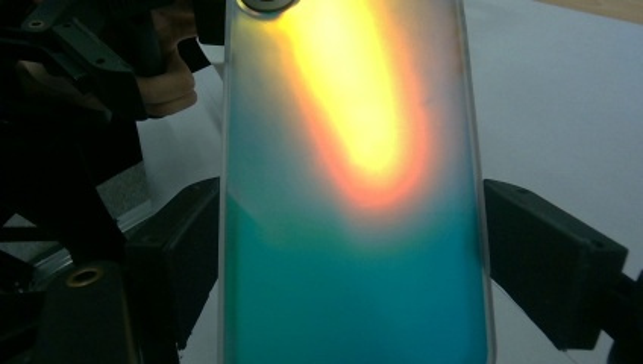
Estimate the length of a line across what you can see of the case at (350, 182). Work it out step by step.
Physical size ≈ 6.0 cm
Endpoints: (226, 182), (479, 182)
Size in the image = 479 - 226 = 253 px
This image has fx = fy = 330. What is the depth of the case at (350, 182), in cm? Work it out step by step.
Depth = focal length · physical size / size in the image = 330 · 6.0 / 253 = 7.8 cm
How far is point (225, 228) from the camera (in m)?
0.077
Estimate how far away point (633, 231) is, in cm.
20.3
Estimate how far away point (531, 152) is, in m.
0.260
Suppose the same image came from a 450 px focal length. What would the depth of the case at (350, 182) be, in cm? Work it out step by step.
Depth = focal length · physical size / size in the image = 450 · 6.0 / 253 = 10.7 cm
